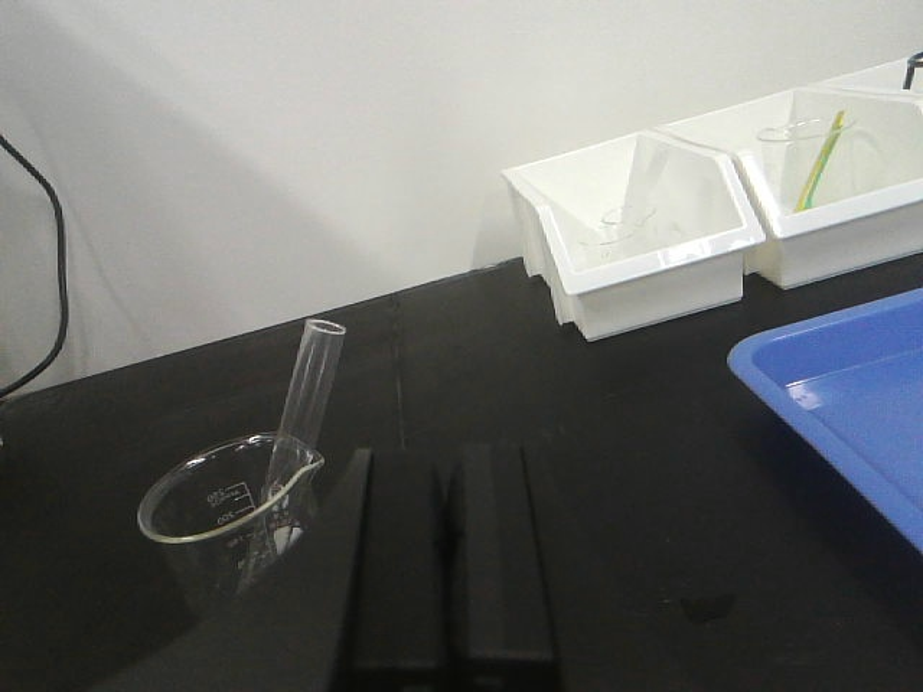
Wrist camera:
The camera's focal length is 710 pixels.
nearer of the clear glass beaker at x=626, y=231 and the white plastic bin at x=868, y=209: The white plastic bin
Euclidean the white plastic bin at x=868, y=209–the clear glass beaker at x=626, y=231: 23.4 centimeters
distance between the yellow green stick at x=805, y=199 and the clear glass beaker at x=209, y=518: 54.7 centimeters
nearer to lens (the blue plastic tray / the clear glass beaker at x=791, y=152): The blue plastic tray
